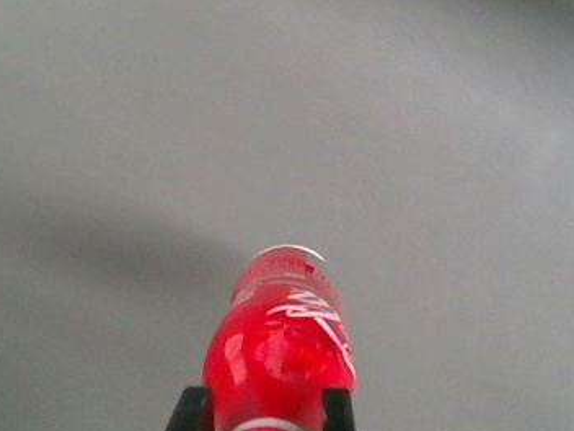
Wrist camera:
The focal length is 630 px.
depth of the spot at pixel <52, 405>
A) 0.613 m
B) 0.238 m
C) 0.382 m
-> A
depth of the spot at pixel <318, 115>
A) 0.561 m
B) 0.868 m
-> A
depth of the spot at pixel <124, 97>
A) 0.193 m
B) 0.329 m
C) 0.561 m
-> C
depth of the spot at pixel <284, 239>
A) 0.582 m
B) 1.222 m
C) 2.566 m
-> A
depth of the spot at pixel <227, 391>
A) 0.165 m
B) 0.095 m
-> A
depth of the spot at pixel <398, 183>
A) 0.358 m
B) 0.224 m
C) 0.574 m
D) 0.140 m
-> C
